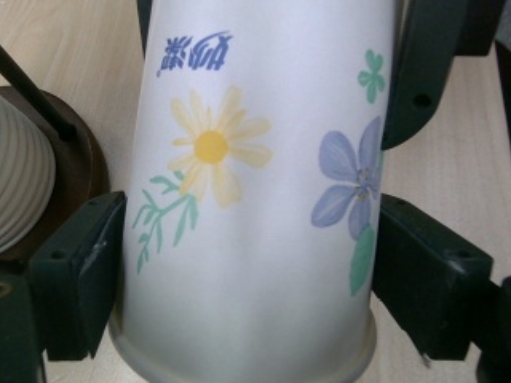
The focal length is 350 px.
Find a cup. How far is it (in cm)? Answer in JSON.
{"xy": [253, 221], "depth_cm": 5.5}
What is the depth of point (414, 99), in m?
0.07
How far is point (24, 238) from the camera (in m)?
0.15
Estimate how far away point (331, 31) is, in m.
0.05
